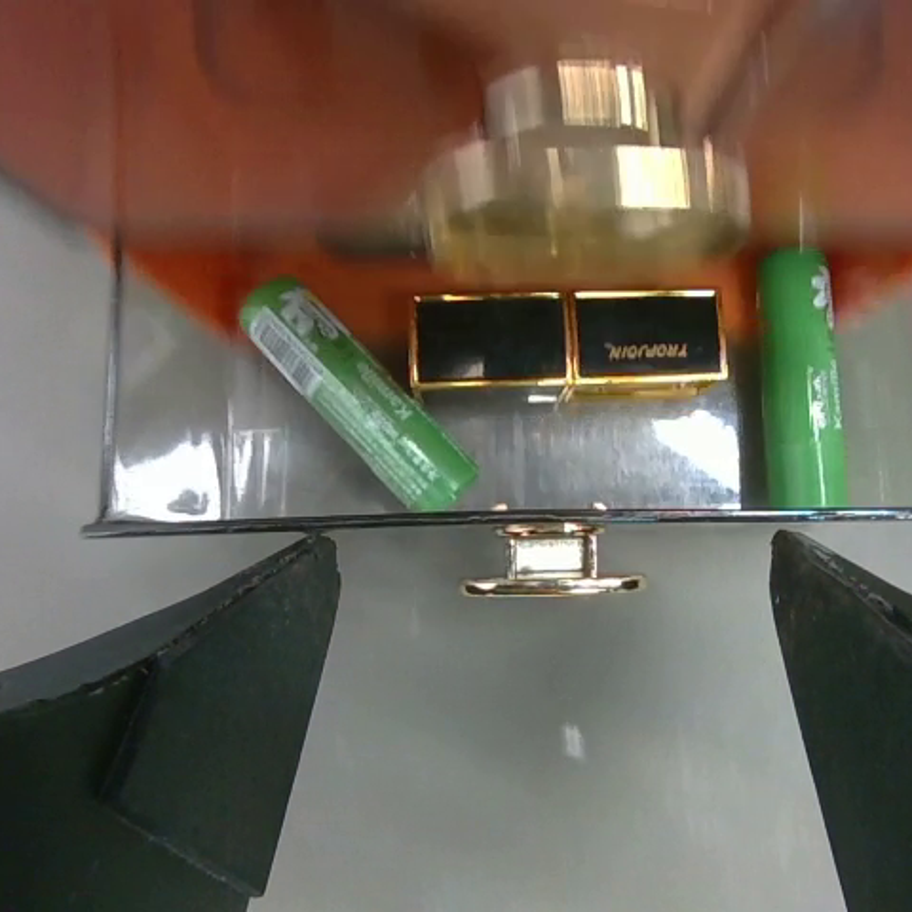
- Give a pixel on a straight green stick, and its distance along the optical axis in cm. If it isn't there, say 'skip'.
= x=802, y=380, 18.3 centimeters
- How much further along its pointing direction must the tool tip go to reach the level of the small gold knob near x=551, y=567, in cm? If it isn't there, say 'skip'.
= 1.1
- Is the gap between the fingertips and the slanted green stick near x=356, y=388 smaller than 16 centimeters? (Y/N)
If it isn't there, say 'skip'.
= Y
